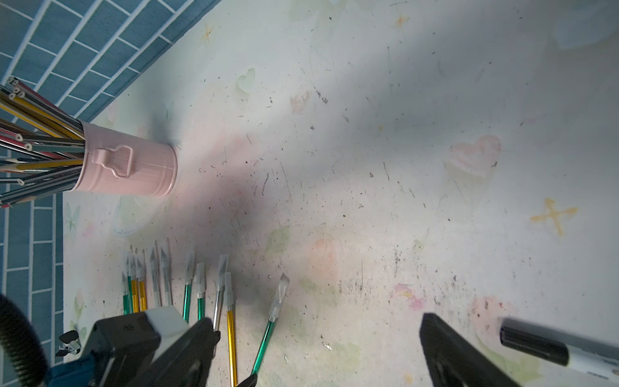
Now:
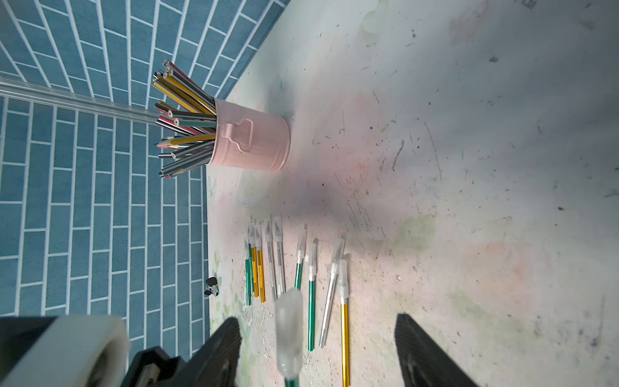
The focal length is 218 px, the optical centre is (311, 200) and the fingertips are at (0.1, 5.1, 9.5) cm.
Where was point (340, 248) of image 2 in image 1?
[226, 262]
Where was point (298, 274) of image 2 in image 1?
[186, 296]
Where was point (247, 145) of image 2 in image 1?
[125, 171]
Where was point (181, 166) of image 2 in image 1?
[31, 192]
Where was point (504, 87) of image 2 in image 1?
[317, 145]
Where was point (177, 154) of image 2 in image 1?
[29, 180]
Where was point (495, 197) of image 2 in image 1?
[317, 211]
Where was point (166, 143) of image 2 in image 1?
[13, 168]
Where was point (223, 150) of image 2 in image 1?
[93, 175]
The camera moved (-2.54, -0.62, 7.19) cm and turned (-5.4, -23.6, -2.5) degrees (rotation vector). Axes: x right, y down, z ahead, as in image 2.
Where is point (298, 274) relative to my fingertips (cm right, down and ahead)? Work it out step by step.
Match in image 1: (186, 296)
Lens distortion: small, but non-square pixels can throw off triangulation
Estimated depth ≈ 33.1 cm
Right of the camera ≈ -2.1 cm
Down from the camera ≈ 10.5 cm
From the fingertips = (right, down, depth) - fingertips = (-2.1, 10.5, 33.1) - (0.1, 5.1, 9.5) = (-2.2, 5.4, 23.6) cm
Between the fingers? no
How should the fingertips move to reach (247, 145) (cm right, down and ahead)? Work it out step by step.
Match in image 1: (125, 171)
Lens distortion: small
Without the rotation = (125, 171) rotated by (5.4, 23.6, 2.5) degrees = (245, 153)
Disparity in y = 153 - 145 = 8 px, too small to triangulate
Estimated depth ≈ 31.5 cm
Right of the camera ≈ -9.4 cm
Down from the camera ≈ -7.4 cm
From the fingertips = (right, down, depth) - fingertips = (-9.4, -7.4, 31.5) - (0.1, 5.1, 9.5) = (-9.5, -12.5, 22.0) cm
Between the fingers? no
